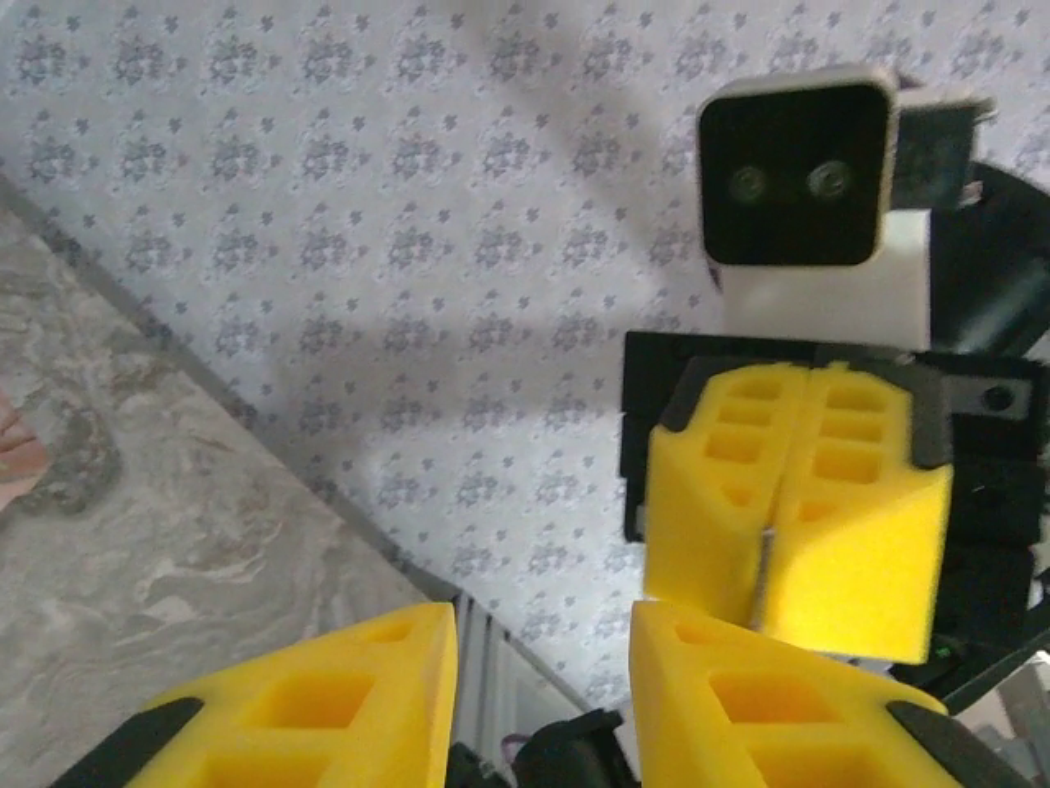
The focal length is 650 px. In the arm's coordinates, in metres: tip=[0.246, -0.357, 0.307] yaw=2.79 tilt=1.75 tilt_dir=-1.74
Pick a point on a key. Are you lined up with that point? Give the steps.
Key: pixel (762, 578)
Spot straight below the gripper: below the image
Error right in the image ≈ 0.018 m
Error up in the image ≈ 0.004 m
Image right, in the arm's axes = (cos(yaw), sin(yaw)) = (cos(2.79), sin(2.79)) = (-0.939, 0.344)
Image up, in the arm's axes = (-sin(yaw), cos(yaw)) = (-0.344, -0.939)
Move = error right * image right + error up * image up = 0.018 * (-0.939, 0.344) + 0.004 * (-0.344, -0.939) = (-0.018, 0.002) m
Target = tip + move = (0.246, -0.357) + (-0.018, 0.002) = (0.228, -0.355) m
Distance to move = sqrt((-0.018)^2 + 0.002^2) = 0.018 m
Lined up (within 0.02 m)? 0.018 < 0.02, so yes
